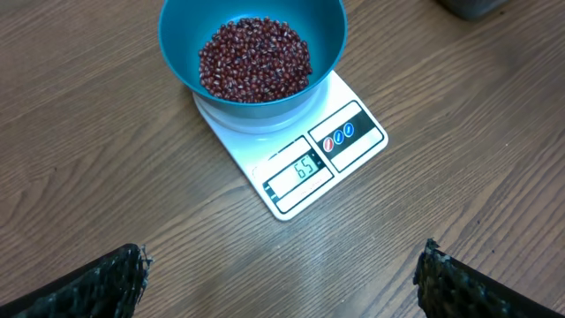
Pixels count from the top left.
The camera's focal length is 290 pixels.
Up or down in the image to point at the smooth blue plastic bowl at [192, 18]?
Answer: up
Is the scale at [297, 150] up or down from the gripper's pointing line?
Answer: down
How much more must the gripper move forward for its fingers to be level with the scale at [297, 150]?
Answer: 8.1 inches
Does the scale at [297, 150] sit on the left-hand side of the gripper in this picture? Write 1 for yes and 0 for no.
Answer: 0
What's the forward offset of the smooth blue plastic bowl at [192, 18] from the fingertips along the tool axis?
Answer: 9.9 inches
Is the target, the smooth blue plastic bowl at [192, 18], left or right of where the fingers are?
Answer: left
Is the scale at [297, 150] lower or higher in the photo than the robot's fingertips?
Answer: higher
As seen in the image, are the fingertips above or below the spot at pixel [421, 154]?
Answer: below
